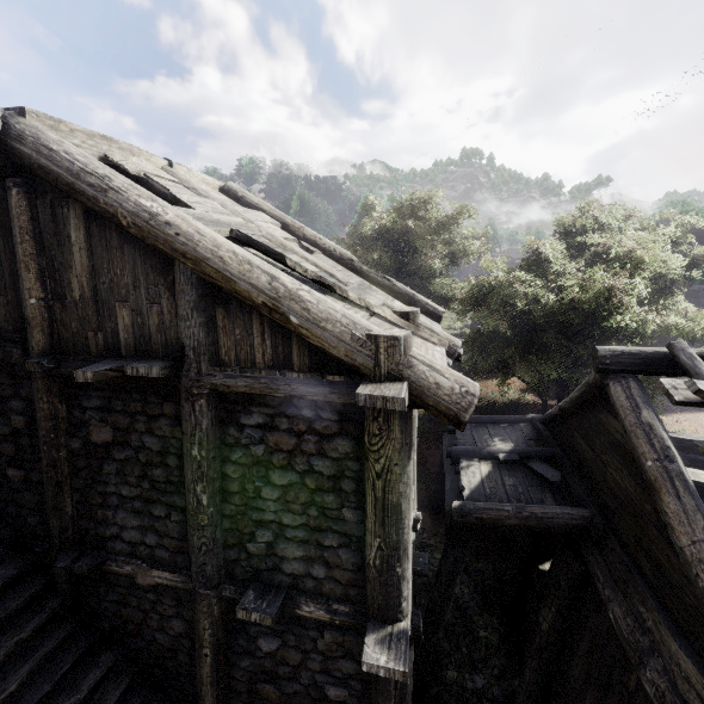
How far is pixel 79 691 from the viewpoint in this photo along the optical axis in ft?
17.0

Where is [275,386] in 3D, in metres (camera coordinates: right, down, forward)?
(-0.91, 0.40, 4.49)

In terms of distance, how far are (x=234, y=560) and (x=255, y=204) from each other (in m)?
7.25

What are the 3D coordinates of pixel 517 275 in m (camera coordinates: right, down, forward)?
(5.12, -2.40, 11.86)

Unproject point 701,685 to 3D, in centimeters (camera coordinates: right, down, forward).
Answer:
(344, 329, 392)

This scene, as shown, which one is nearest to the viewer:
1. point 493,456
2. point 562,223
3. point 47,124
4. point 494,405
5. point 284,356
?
point 284,356

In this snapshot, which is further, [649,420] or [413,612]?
[649,420]

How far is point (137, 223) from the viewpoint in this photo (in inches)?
174

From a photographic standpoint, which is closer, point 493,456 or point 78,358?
point 78,358

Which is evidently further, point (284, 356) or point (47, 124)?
point (47, 124)

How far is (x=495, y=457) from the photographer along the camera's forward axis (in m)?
8.97

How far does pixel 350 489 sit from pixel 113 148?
6269 mm

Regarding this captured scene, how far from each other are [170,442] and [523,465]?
7.29 metres

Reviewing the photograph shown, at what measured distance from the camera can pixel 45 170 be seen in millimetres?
4510

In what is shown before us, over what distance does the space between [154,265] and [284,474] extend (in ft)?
10.0

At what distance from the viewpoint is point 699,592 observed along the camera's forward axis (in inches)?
156

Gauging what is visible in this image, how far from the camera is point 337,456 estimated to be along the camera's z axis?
15.1ft

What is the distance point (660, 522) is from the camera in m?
4.83

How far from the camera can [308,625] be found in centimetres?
504

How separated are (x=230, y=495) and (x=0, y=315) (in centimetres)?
413

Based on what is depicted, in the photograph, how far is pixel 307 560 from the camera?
4.90m

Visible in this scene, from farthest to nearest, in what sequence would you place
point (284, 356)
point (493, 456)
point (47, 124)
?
point (493, 456) > point (47, 124) > point (284, 356)

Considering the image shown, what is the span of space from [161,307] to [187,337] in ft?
1.94
